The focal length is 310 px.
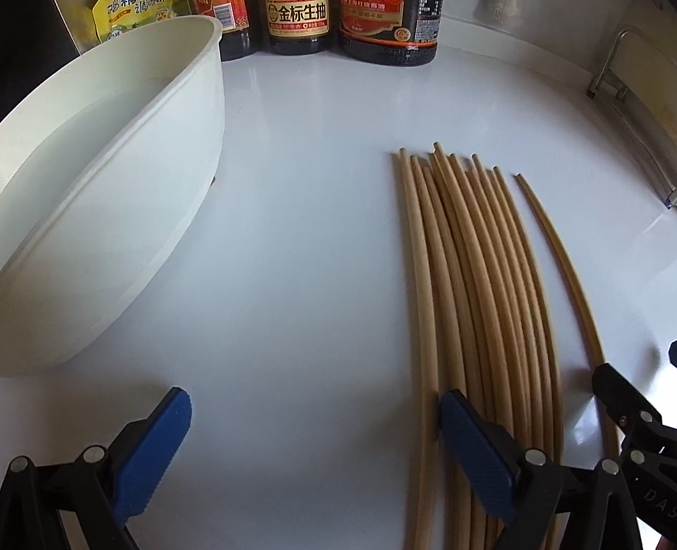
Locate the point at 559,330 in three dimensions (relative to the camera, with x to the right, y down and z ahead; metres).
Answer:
(0.117, 0.026, 0.131)

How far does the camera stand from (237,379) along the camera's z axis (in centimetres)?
11.7

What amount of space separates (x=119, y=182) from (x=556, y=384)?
0.638 ft

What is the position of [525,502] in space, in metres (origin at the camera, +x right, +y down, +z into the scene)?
(0.044, 0.050, 0.046)

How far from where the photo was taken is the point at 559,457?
96 millimetres

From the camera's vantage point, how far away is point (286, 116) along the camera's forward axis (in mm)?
197

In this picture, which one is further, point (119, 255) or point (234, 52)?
point (234, 52)

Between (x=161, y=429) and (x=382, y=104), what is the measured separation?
0.778 ft

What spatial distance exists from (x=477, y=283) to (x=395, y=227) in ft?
0.16

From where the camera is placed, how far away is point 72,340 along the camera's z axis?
93mm

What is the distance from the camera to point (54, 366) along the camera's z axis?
0.11m

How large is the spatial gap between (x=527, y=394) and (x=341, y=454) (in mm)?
87

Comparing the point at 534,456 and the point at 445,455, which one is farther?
the point at 445,455

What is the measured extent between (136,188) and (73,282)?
0.130ft

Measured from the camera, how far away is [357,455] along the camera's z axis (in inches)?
4.15

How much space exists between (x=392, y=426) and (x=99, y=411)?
137 millimetres

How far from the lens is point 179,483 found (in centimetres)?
9.4

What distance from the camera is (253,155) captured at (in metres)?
0.18

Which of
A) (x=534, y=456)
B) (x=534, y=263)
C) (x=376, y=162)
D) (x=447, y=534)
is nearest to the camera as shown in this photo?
(x=534, y=456)

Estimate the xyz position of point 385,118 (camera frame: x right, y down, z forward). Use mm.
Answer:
(34, -111, 198)

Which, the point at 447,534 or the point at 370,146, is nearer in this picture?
the point at 447,534

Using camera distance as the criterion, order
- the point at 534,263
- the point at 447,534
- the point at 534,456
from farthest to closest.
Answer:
1. the point at 534,263
2. the point at 447,534
3. the point at 534,456

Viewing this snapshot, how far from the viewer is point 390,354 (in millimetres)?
125
